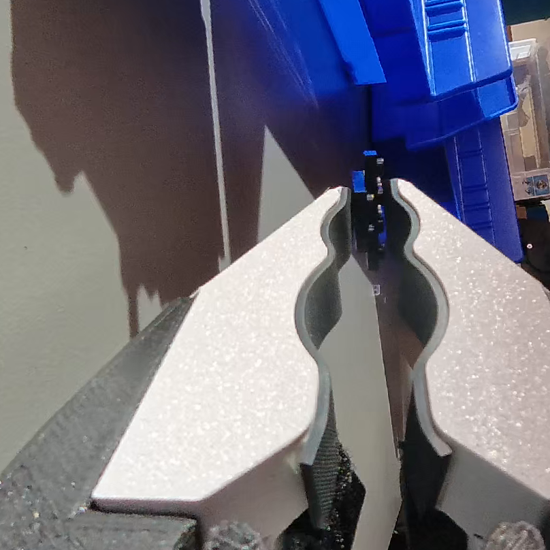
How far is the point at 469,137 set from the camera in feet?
1.865

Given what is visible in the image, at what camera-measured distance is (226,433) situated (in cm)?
7.5

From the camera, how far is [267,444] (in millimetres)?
73

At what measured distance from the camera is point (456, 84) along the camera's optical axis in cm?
32.4

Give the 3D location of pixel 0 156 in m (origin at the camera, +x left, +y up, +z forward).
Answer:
(0.042, 0.019, 0.097)

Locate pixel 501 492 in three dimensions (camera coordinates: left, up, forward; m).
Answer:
(-0.028, -0.026, 0.063)

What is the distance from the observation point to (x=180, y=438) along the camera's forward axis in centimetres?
7.6

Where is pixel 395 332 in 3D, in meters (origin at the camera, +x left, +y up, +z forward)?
(-0.091, -0.041, 0.386)

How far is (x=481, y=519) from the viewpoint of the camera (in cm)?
6.7

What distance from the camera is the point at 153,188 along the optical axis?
13.4 centimetres

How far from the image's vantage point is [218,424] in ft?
0.252

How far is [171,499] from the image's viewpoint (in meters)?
0.069
